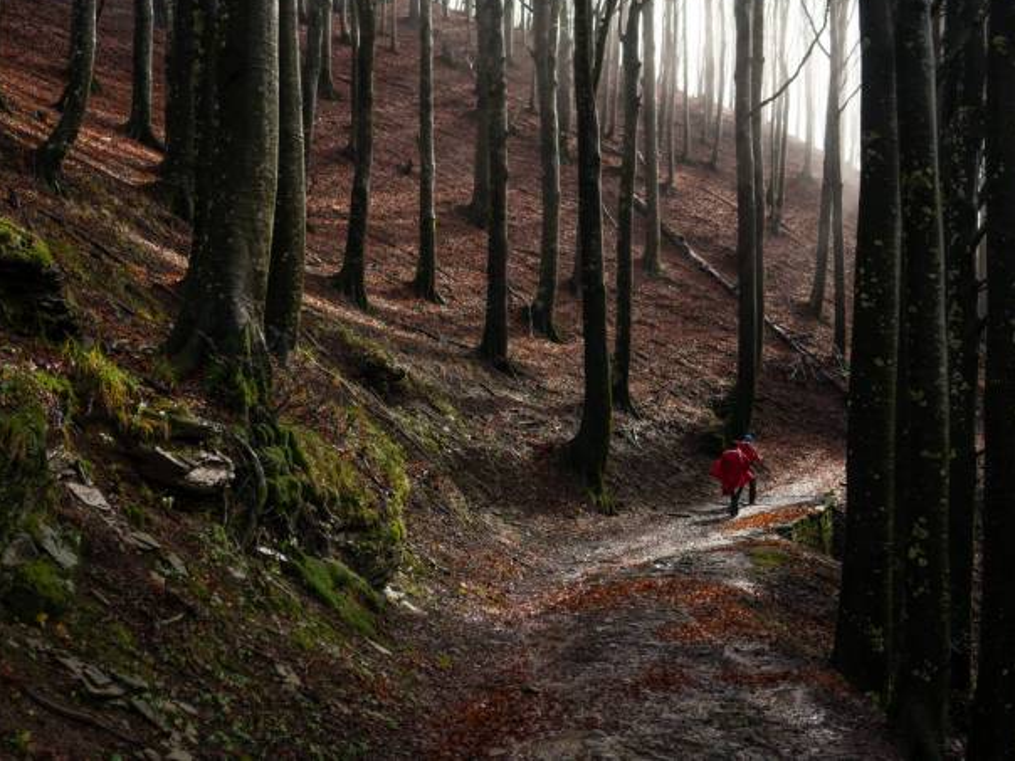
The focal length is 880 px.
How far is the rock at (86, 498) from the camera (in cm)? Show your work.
Endpoints: (65, 483), (111, 507)
True span ≈ 29.9 cm
Apparent span = √((111 - 65)² + (507 - 483)²) = 52 px
Depth = focal length × true span / apparent span = 880 × 29.9 / 52 = 506.0 cm
